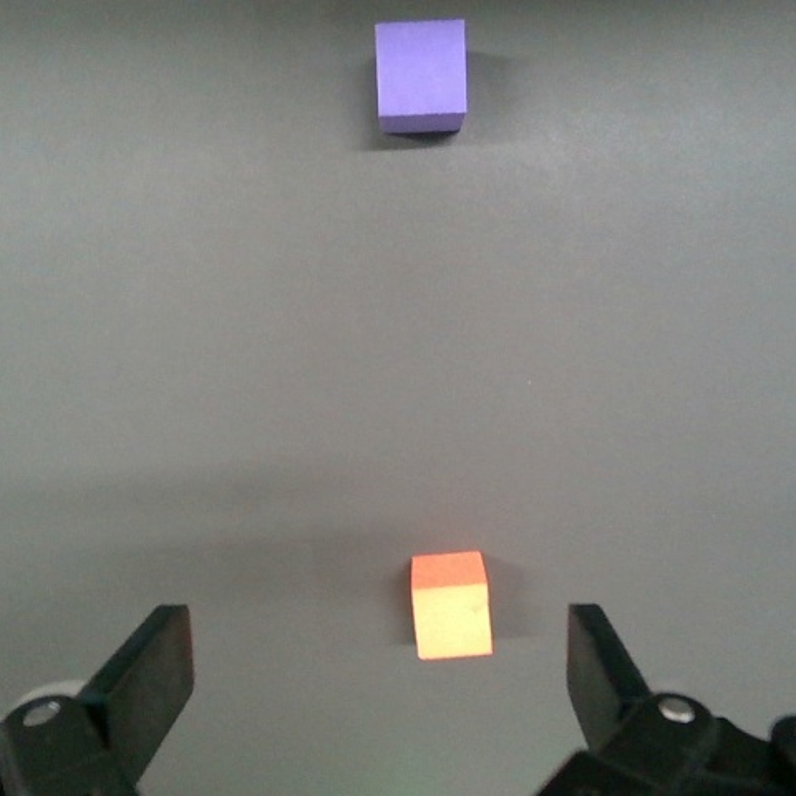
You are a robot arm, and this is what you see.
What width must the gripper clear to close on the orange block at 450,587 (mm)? Roughly 60 millimeters.
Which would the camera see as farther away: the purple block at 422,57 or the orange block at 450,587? It's the orange block.
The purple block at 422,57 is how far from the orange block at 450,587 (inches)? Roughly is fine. It comes to 15 inches.
